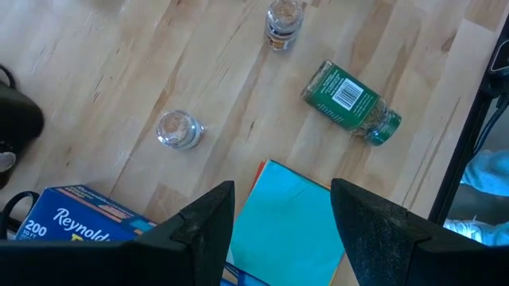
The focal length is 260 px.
Hand placement for shoving the green jar away from the gripper: left or right side of it, from the camera's view?
Answer: Left.
If the green jar were removed, would the number of items to the left of the gripper, from the camera's view, go down?
Answer: No.
